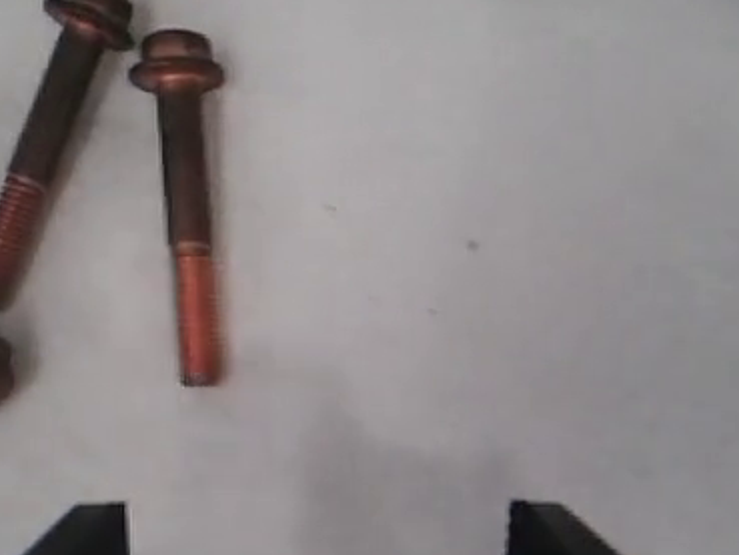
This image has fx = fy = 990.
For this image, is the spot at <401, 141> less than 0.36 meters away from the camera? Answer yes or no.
yes
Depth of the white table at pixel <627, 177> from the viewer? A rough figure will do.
0.21 meters
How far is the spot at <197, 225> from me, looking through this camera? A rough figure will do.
0.20 meters
